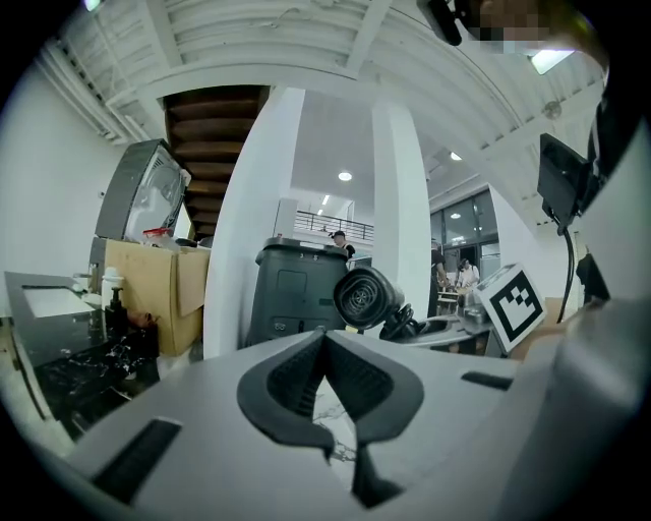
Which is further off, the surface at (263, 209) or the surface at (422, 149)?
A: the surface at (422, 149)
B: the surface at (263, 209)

A

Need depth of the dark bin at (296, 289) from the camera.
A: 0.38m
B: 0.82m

B

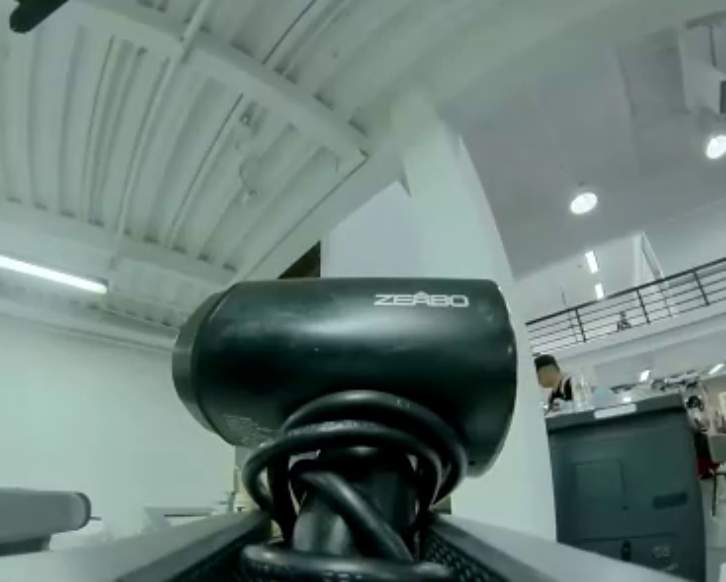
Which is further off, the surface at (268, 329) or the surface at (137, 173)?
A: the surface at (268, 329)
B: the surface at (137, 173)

B

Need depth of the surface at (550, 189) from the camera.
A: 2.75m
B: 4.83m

B

